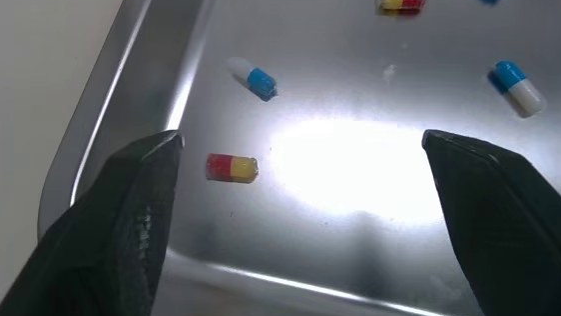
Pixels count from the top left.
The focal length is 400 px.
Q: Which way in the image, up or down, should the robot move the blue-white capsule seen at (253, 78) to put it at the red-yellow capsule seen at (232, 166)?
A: down
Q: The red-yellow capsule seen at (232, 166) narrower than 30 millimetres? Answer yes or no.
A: yes
